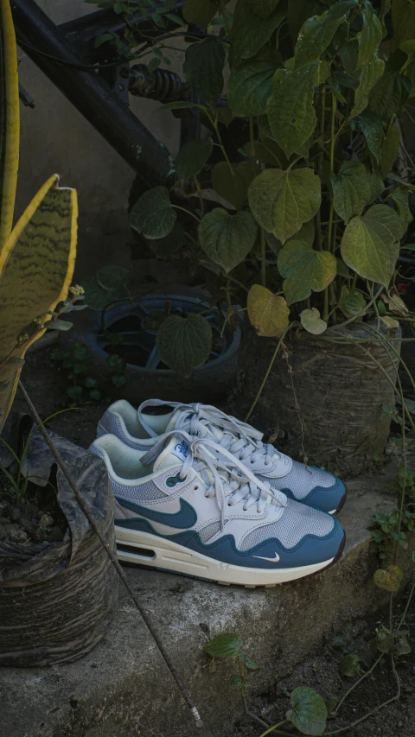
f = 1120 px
Quick one: depth of the rubber outsole at 223,568? (Unit: feet) Round it.
Its depth is about 4 ft.

